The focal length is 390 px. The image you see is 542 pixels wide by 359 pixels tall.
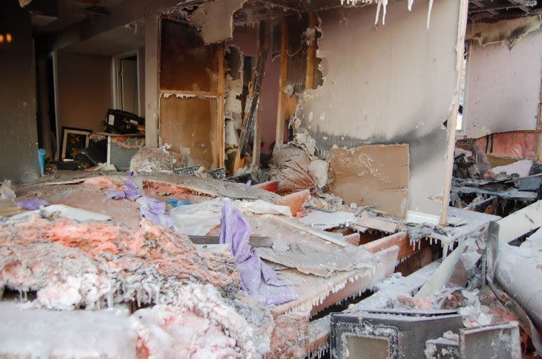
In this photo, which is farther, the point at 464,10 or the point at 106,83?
the point at 106,83

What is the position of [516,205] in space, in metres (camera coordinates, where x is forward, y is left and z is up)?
(6.07, -3.79, -0.40)

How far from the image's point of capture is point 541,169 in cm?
704

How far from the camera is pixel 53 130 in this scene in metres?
9.50

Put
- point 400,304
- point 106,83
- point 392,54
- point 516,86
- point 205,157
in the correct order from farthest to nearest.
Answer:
point 106,83
point 516,86
point 205,157
point 392,54
point 400,304

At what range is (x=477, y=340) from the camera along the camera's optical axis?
201 cm

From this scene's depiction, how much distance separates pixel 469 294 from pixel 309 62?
12.0 feet

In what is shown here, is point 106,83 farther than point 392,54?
Yes

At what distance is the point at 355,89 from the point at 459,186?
9.17ft

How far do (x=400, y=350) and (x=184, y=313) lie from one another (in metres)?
1.18

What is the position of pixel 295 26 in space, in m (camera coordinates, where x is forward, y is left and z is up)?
(5.78, -0.35, 2.24)

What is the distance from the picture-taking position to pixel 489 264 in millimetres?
3250

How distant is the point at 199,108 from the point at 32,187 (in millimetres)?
2688

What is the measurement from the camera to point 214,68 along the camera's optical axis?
20.7ft

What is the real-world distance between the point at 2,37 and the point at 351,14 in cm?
437

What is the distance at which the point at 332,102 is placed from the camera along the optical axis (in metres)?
5.25

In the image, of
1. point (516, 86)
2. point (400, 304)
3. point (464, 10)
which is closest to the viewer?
point (400, 304)

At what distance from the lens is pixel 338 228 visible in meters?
4.02

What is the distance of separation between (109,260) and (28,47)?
452 cm

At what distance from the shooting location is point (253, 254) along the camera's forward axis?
108 inches

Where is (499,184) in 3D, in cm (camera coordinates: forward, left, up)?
(652, -377, -8)

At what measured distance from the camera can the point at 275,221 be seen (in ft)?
12.0

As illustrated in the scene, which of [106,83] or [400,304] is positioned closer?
[400,304]
